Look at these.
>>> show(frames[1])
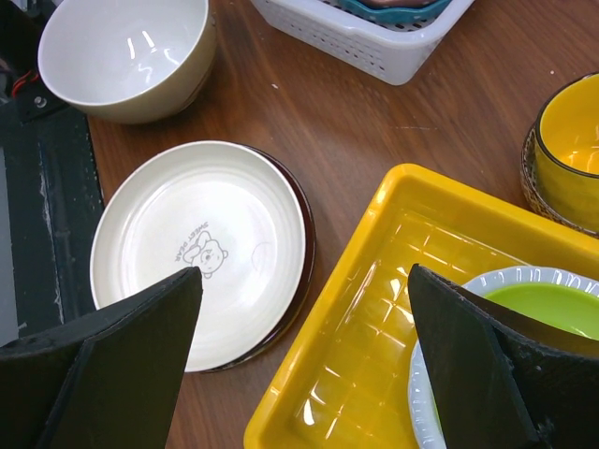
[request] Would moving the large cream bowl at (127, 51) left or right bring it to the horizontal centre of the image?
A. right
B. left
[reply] A
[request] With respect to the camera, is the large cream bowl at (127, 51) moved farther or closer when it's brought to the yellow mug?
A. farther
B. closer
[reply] B
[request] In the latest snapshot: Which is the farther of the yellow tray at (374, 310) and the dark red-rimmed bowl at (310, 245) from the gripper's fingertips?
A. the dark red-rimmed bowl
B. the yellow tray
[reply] B
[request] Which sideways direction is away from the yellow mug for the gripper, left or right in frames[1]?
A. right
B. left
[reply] B
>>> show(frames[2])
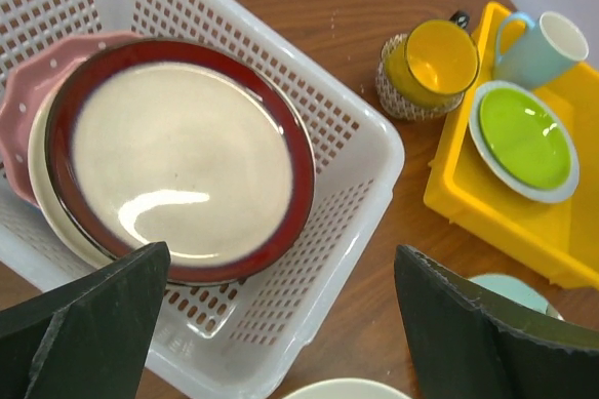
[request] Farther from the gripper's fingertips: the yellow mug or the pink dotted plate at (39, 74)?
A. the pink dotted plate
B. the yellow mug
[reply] B
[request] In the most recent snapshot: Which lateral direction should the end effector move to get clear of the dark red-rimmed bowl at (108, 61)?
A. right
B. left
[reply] A
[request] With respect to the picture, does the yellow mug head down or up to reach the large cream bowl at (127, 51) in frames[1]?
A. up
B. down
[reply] A
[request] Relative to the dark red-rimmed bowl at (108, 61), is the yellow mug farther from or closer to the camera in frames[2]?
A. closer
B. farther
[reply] B
